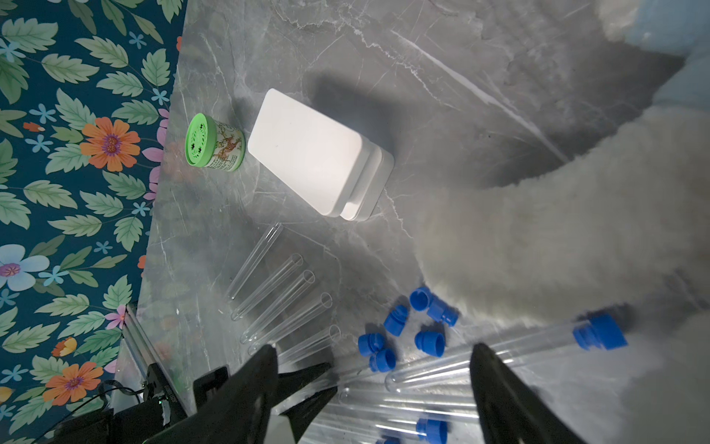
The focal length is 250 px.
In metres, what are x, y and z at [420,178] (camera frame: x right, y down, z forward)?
(0.046, -0.030, 0.211)

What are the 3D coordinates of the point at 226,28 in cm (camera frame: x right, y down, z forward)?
(-24.7, -30.7, 43.6)

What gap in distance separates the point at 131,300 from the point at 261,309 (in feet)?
1.810

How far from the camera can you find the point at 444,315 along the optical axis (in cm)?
18.1

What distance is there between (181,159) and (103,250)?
291 millimetres

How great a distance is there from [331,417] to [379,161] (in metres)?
0.233

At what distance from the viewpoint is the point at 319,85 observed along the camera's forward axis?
11.38 inches

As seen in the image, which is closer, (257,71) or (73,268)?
(257,71)

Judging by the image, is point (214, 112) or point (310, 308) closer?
point (310, 308)

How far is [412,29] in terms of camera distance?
227mm

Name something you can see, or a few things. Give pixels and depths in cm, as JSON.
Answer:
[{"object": "loose stoppers", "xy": [429, 343], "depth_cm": 18.2}]

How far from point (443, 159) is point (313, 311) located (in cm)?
19.4

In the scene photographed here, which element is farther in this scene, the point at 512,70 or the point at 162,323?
the point at 162,323

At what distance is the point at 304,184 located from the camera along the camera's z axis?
20.9cm

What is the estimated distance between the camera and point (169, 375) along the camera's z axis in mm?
451

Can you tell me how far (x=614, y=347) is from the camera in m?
0.133

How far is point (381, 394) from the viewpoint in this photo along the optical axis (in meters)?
0.215

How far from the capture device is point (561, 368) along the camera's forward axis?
0.494 ft
